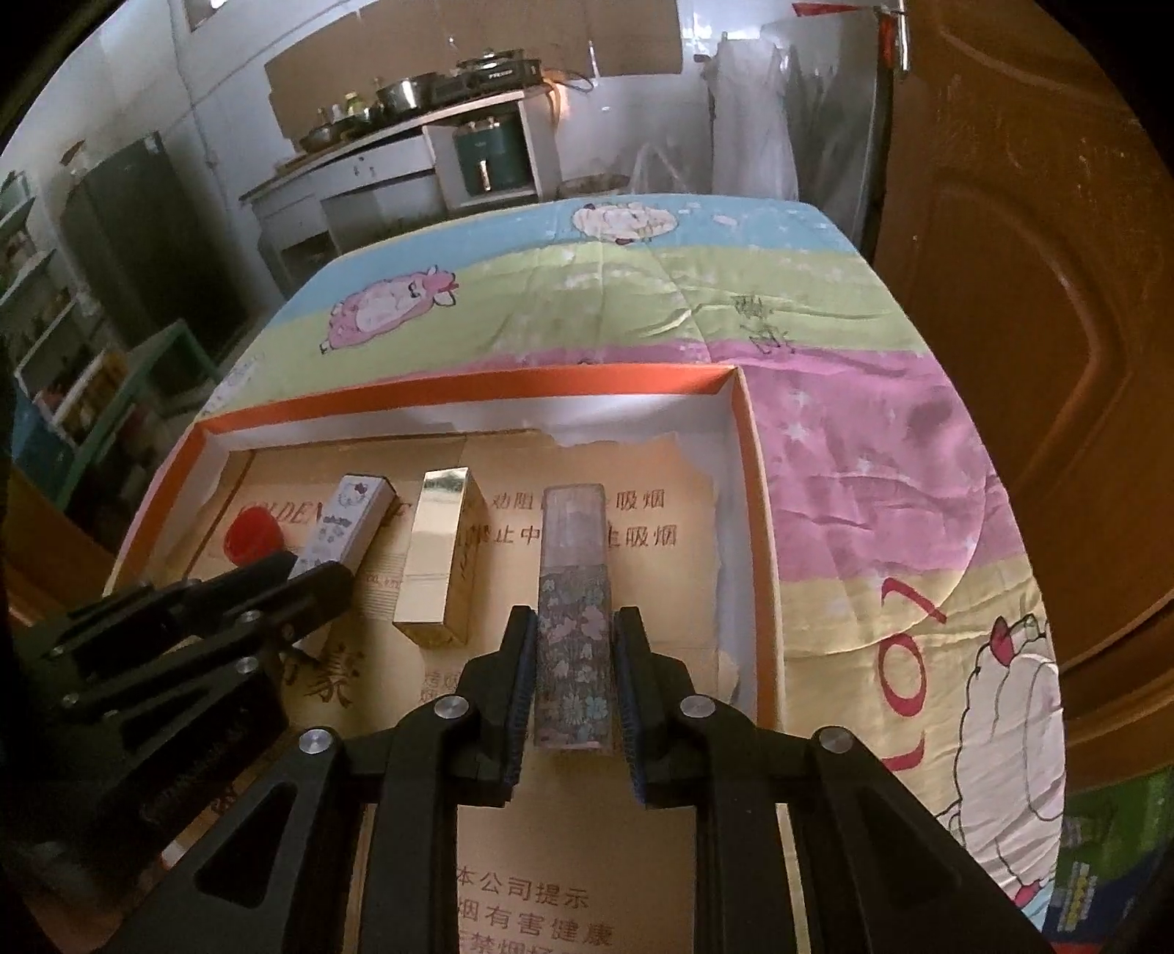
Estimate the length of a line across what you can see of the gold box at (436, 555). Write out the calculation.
Actual size ≈ 2.3 cm
Opposite edges: (406, 552), (476, 561)
Size in the image = √((476 - 406)² + (561 - 552)²) = 71 px
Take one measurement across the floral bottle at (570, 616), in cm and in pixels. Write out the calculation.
Actual size ≈ 2.0 cm
Opposite edges: (537, 616), (611, 618)
Size in the image = √((611 - 537)² + (618 - 616)²) = 74 px
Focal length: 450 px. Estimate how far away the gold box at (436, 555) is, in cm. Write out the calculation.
Depth = focal length × actual size / size in the image = 450 × 2.3 / 71 = 14.6 cm
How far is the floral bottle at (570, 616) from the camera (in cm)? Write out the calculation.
Depth = focal length × actual size / size in the image = 450 × 2.0 / 74 = 12.2 cm
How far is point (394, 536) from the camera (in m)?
0.16
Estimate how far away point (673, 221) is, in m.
0.31
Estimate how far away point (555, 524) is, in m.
0.14
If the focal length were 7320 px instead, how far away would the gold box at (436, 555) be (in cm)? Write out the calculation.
Depth = focal length × actual size / size in the image = 7320 × 2.3 / 71 = 237.1 cm
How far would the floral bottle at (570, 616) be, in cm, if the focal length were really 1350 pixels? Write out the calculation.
Depth = focal length × actual size / size in the image = 1350 × 2.0 / 74 = 36.5 cm
